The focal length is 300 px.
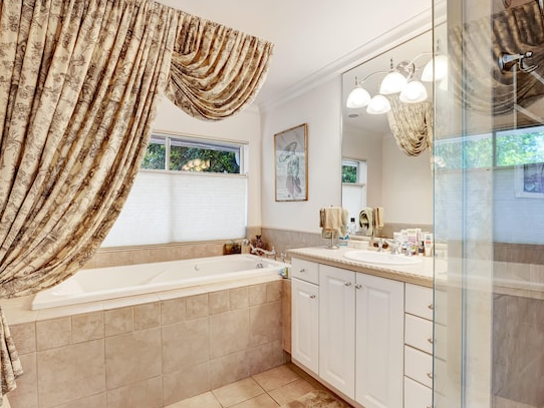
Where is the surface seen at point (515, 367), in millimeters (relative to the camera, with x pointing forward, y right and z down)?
(1038, 879, 590)

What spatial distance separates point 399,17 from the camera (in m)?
1.95

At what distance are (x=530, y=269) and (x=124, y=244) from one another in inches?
122

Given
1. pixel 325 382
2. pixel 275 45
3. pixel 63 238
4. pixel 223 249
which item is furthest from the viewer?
pixel 223 249

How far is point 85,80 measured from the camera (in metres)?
1.35

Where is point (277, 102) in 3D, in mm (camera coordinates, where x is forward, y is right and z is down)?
(3415, 68, -1150)

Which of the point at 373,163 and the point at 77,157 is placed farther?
the point at 373,163

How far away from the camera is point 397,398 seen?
1.51 metres

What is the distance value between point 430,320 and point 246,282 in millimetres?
1348

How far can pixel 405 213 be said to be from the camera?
6.94ft

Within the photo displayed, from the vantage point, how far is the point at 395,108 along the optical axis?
2187 millimetres

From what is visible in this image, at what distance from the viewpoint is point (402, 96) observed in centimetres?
209

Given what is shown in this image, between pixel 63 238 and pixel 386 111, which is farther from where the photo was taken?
pixel 386 111

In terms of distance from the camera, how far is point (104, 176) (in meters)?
1.38

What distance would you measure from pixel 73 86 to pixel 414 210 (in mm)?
2067

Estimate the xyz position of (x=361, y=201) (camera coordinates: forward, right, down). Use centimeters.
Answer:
(242, 74, -1)

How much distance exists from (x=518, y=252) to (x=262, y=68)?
1626 mm

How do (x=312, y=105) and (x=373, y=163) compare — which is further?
(x=312, y=105)

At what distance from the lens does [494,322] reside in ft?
2.95

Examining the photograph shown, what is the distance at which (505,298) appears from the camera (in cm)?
96

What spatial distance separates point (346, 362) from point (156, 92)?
73.9 inches

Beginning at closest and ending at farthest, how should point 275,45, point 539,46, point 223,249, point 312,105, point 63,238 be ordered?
point 539,46 → point 63,238 → point 275,45 → point 312,105 → point 223,249

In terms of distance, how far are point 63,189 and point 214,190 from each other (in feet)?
7.21
